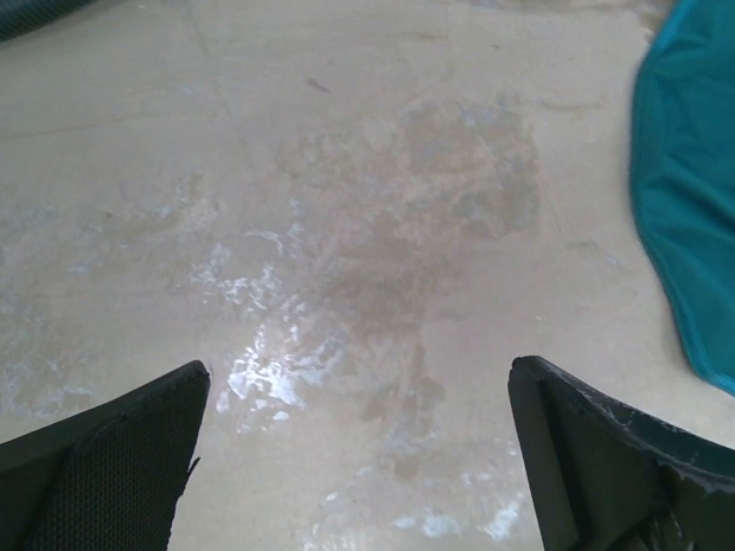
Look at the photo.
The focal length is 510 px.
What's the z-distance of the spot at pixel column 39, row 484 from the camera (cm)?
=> Around 7.9 centimeters.
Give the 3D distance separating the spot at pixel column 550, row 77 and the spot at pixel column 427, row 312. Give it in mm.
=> Around 152 millimeters.
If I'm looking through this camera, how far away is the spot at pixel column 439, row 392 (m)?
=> Around 0.282 meters.
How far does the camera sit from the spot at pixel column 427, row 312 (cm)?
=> Around 28.3 centimeters.
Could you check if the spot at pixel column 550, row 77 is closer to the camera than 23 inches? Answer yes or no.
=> Yes.
